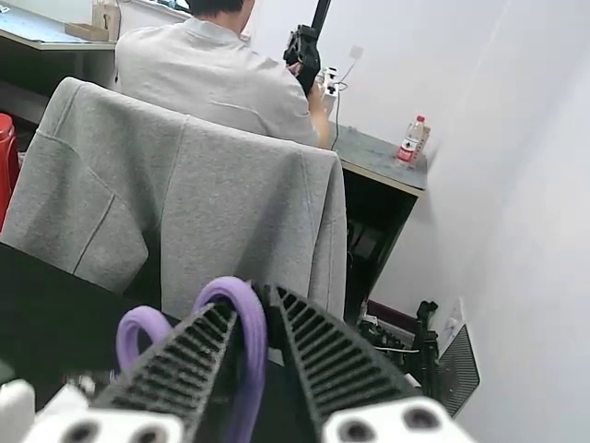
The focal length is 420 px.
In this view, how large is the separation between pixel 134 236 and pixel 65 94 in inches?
9.53

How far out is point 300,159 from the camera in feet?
2.233

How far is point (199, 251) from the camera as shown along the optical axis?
71.2 cm

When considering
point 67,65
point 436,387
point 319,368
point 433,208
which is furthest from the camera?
point 67,65

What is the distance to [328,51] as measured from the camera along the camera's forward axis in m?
1.883

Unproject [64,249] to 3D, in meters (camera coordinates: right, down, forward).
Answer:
(-0.378, 0.054, 0.704)

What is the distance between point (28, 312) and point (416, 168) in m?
1.590

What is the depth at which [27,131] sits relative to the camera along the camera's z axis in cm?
228.3

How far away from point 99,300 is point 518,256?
3.755 ft

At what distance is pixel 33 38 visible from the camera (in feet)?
5.857

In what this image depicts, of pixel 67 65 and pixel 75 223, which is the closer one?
pixel 75 223

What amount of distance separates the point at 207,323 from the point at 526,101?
5.561 feet

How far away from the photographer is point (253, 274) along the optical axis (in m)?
0.775

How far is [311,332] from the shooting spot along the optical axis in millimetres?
102

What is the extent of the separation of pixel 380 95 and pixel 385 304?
38.82 inches

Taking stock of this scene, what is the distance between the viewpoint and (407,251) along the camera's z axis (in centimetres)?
187.7

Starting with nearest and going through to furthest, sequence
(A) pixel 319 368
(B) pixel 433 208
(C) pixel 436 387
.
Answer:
(A) pixel 319 368 → (C) pixel 436 387 → (B) pixel 433 208

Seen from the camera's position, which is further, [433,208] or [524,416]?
[433,208]

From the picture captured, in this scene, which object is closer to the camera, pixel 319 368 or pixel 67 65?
pixel 319 368

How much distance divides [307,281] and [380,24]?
1.431 meters

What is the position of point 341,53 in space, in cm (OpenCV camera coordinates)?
(23.6, -73.1, 187.3)

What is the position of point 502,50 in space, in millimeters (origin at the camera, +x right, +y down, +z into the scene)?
(857, -669, 1677)

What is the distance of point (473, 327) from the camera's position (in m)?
1.344
